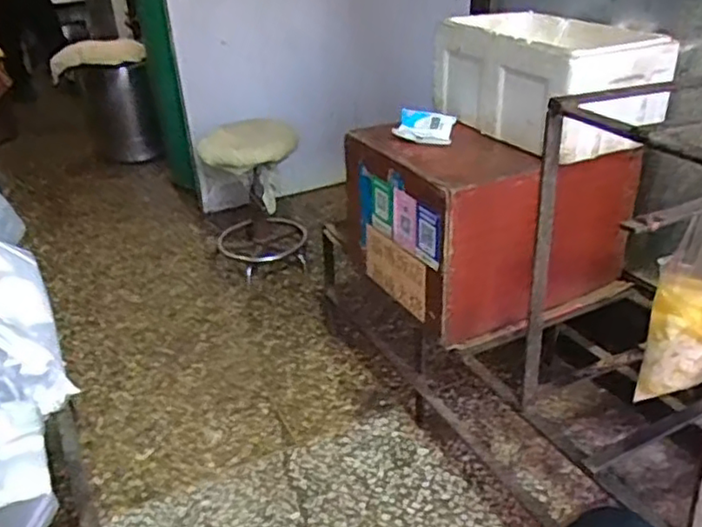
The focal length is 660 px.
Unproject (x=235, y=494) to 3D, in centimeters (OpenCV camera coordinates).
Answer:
(-25.1, 50.4, 144.9)

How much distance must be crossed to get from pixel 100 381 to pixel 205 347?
28.7 cm

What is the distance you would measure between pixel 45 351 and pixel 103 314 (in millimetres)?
1203

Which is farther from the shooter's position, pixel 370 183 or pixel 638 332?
pixel 638 332

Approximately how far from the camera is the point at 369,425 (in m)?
1.61

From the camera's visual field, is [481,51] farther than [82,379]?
No

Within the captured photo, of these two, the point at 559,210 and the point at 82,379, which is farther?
the point at 82,379

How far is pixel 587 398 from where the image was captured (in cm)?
163.3

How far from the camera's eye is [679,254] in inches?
38.71

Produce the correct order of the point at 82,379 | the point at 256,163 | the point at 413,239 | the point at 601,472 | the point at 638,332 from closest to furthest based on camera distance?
the point at 601,472, the point at 413,239, the point at 638,332, the point at 82,379, the point at 256,163

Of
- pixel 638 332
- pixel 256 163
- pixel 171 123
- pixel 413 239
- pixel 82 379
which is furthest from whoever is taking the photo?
pixel 171 123

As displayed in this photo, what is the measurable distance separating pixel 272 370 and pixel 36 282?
3.090 ft

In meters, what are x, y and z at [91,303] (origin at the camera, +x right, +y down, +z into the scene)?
(-0.828, 0.129, 2.145)

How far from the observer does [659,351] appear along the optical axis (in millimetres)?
981

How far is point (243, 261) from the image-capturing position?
2225 millimetres

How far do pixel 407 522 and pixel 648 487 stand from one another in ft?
1.80

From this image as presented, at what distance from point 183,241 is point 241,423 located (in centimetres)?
96.9

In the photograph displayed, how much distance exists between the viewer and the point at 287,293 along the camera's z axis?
6.998ft

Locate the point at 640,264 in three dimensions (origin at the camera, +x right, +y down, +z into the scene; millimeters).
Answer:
(680, 3, 1510)

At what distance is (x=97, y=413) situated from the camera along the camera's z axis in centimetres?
169.6

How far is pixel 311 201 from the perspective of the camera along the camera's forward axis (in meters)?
2.75

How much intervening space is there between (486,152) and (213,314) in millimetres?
1073

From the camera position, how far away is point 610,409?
160.7cm
